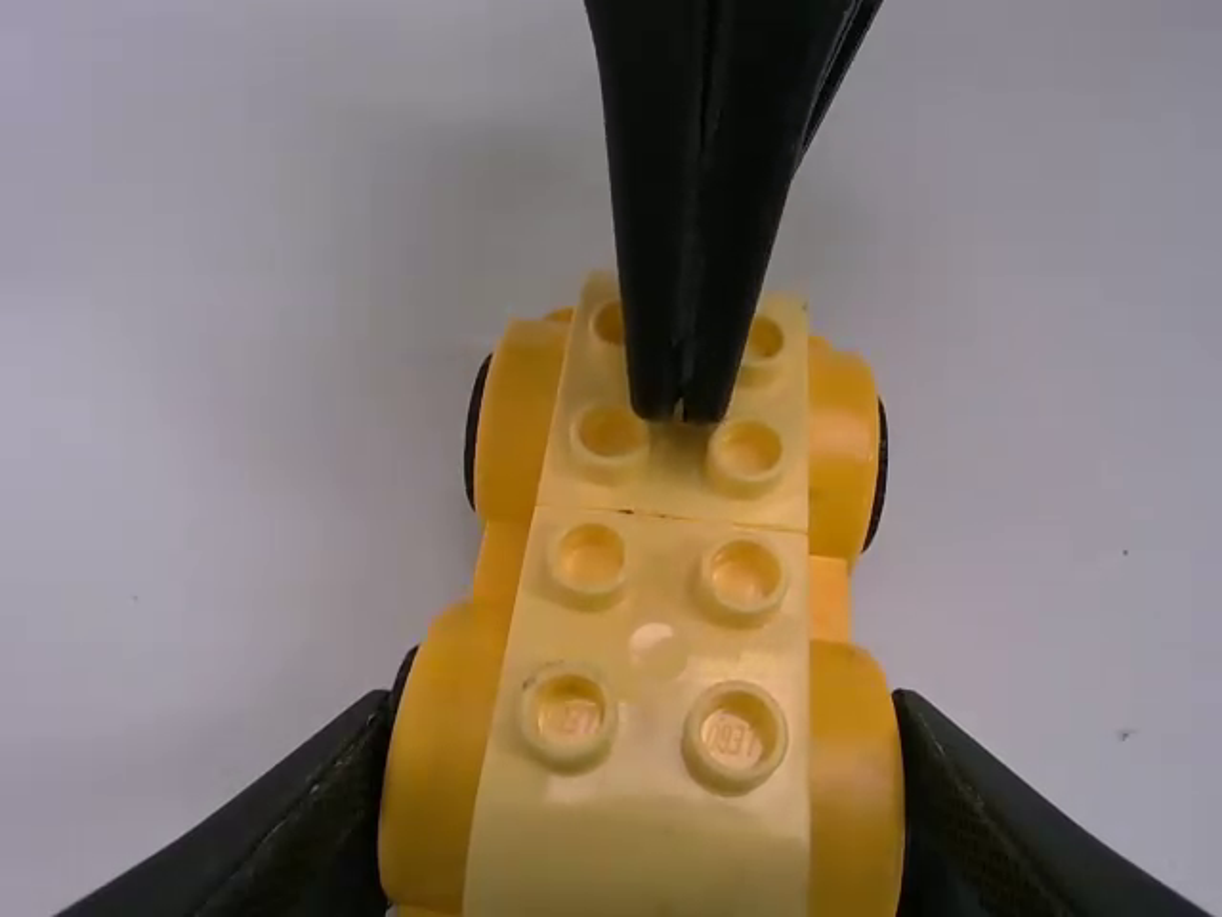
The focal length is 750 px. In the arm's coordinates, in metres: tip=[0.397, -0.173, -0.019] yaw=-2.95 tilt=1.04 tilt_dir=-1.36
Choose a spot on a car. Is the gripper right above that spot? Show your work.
Car: pixel (661, 631)
Going straight down, the gripper lands at: (631, 736)
Error right in the image ~ 0.004 m
Error up in the image ~ 0.004 m
Image right, in the arm's axes = (cos(yaw), sin(yaw)) = (cos(-2.95), sin(-2.95)) = (-0.982, -0.190)
Image up, in the arm's axes = (-sin(yaw), cos(yaw)) = (0.190, -0.982)
Move = error right * image right + error up * image up = 0.004 * (-0.982, -0.190) + 0.004 * (0.190, -0.982) = (-0.003, -0.005) m
Target = tip + move = (0.397, -0.173) + (-0.003, -0.005) = (0.394, -0.178) m
Length of the move = sqrt((-0.003)**2 + (-0.005)**2) = 0.006 m
Lined up (within 0.02 m)? 0.006 < 0.02, so yes
